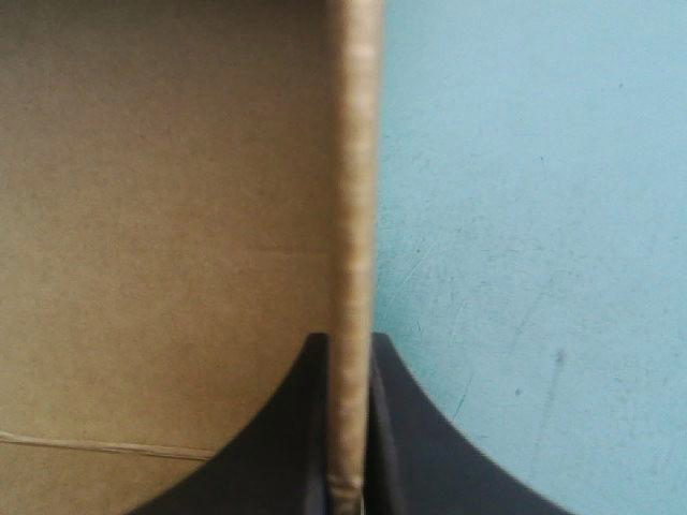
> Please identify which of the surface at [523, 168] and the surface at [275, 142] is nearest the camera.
the surface at [275, 142]
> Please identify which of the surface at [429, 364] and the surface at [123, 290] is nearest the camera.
the surface at [123, 290]
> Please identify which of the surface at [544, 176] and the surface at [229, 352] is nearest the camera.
the surface at [229, 352]
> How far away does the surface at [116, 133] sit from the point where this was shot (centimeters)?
17.0 centimetres
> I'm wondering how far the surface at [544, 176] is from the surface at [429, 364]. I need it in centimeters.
16.3 centimetres
